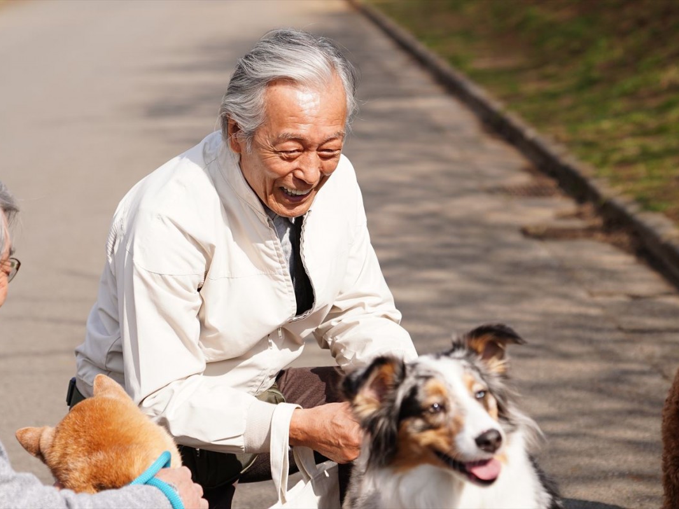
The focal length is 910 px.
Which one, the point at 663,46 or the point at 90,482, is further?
the point at 663,46

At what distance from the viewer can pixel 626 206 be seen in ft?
22.8

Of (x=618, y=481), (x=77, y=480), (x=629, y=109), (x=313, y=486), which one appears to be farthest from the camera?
(x=629, y=109)

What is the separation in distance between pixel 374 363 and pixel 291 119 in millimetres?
839

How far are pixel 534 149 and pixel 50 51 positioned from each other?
10809mm

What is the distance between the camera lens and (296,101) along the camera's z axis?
283 centimetres

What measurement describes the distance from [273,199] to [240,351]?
51cm

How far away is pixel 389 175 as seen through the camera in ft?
28.4

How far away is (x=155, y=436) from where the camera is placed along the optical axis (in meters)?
2.29

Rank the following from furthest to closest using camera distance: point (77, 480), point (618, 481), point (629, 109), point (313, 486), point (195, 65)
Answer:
1. point (195, 65)
2. point (629, 109)
3. point (618, 481)
4. point (313, 486)
5. point (77, 480)

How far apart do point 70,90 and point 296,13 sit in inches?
331

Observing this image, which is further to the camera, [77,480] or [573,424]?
[573,424]

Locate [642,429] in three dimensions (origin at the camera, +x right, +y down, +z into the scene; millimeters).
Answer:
(1440, 834, 4307)

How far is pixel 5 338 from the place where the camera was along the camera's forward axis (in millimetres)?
5747

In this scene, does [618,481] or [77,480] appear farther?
[618,481]

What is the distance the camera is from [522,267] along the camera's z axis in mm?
6399

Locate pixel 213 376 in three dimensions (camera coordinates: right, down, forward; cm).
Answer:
(-42, 40, 302)

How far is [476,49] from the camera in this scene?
47.0 feet

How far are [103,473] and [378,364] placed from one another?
77 cm

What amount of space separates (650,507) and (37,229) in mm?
5546

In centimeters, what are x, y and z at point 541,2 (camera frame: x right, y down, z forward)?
(336, -420, 1509)

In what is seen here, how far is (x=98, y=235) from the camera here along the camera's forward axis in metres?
7.32

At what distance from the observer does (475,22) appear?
1626 centimetres
